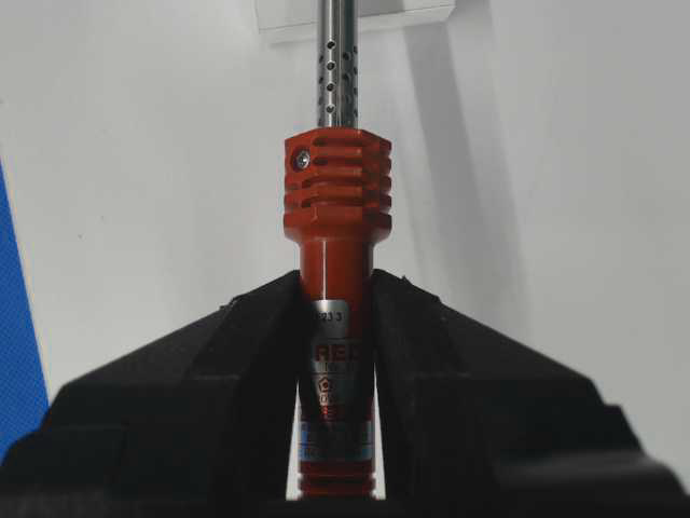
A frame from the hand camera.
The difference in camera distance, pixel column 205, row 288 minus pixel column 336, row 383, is 2.8 in.
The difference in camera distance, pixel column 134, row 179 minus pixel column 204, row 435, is 5.6 in.
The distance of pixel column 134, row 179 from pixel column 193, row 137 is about 0.9 in.
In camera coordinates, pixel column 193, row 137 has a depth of 8.4 in.
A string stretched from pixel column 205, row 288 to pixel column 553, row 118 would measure 4.7 in.
